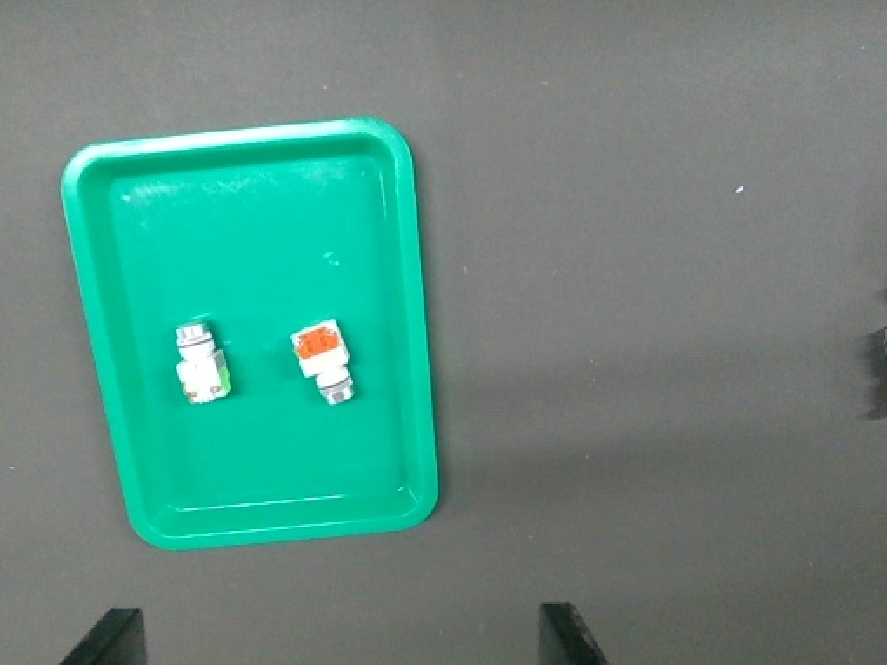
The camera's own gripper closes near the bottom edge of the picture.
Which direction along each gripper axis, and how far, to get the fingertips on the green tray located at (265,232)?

left: 8.8 cm, up: 15.9 cm, forward: 38.6 cm

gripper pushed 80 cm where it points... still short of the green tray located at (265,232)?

no

